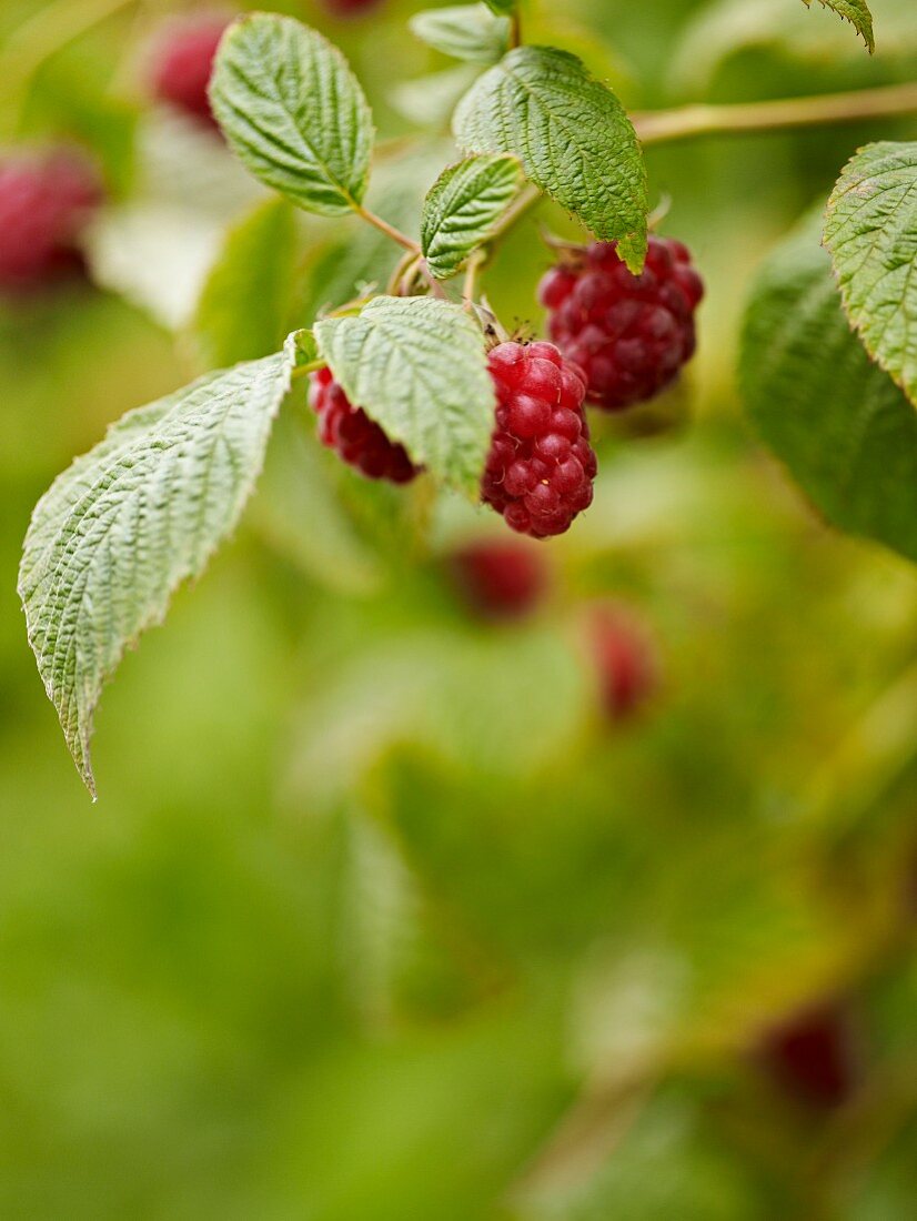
> how far between the dark red raspberry seen at (537, 441) and the green leaf seen at (139, 527)
(in inches) Return JSON.
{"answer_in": 1.8}
> What is the real-world size of the dark red raspberry seen at (537, 441) at its longest in inches? Return JSON.
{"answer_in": 0.8}
> Estimate the camera's range to the green leaf seen at (139, 527). (in inches) Return JSON.
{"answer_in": 8.0}
